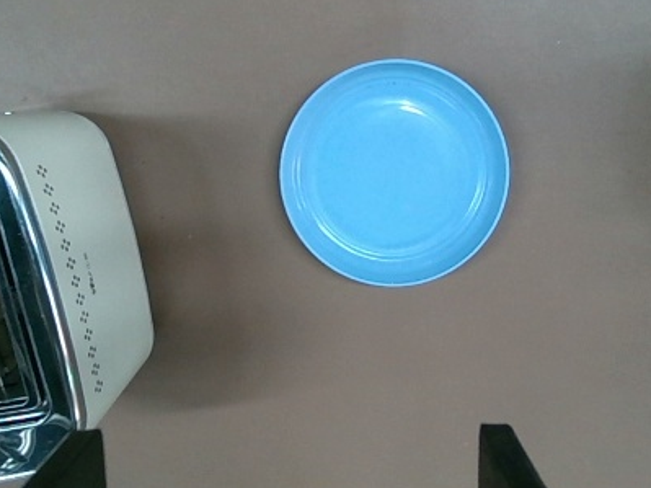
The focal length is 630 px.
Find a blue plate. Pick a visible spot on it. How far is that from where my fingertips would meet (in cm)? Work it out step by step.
Where the fingertips would meet: at (296, 440), depth ~ 16.4 cm
Blue plate: at (394, 157), depth ~ 56.4 cm
Forward = object depth - fingertip depth = 56.4 - 16.4 = 40.0 cm
Right of the fingertips ~ 6.2 cm
Down from the fingertips ~ -10.1 cm
Total distance = sqrt(forward**2 + right**2 + down**2) = sqrt(40.0**2 + 6.2**2 + (-10.1)**2) = 41.7 cm
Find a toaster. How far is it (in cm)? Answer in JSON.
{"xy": [7, 203], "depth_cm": 39.8}
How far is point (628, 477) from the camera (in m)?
0.62
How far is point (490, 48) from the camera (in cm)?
55.5
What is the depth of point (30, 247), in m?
0.40
